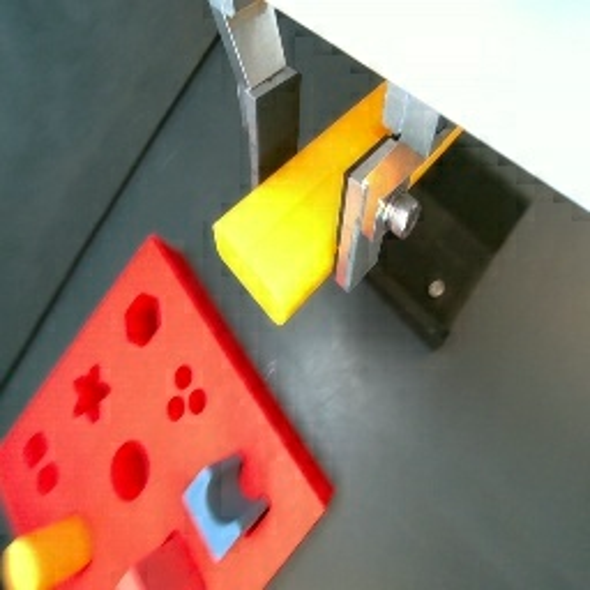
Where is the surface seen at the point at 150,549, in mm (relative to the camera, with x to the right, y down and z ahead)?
(-110, 151, 286)

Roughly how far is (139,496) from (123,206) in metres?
0.233

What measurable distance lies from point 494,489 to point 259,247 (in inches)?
9.77

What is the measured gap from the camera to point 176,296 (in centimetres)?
31.0

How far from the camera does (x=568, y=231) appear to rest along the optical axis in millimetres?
281

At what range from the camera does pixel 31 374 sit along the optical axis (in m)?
0.404

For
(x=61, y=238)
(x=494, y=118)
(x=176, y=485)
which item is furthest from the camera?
(x=61, y=238)

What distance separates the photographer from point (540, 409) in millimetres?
270

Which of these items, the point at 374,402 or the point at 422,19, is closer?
the point at 422,19

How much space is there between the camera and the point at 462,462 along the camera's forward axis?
279mm

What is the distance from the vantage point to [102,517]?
0.301 m

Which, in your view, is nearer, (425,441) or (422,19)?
(422,19)

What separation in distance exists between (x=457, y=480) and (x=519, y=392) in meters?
0.070

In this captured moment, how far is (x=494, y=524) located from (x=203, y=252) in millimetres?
305

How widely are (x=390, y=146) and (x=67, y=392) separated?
1.090 feet

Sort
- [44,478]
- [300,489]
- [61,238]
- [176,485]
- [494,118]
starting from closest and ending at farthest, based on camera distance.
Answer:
[494,118]
[300,489]
[176,485]
[44,478]
[61,238]

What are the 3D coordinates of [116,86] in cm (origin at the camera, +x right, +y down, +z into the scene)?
(-17.7, -16.3, 36.8)

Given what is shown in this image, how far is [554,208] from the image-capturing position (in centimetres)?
28.6

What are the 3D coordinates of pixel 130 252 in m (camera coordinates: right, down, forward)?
(-0.171, -0.037, 0.389)

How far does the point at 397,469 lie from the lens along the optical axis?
0.955ft

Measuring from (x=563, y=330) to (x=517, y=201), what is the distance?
0.084m

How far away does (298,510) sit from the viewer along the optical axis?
0.260 meters

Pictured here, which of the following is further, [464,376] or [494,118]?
[464,376]
